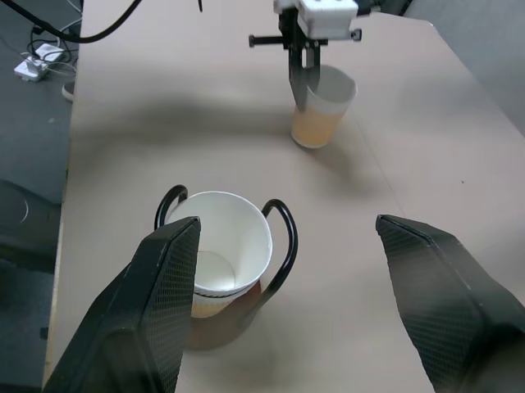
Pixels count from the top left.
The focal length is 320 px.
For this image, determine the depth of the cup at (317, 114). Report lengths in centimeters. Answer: 37.7
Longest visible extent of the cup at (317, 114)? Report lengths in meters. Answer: 0.104
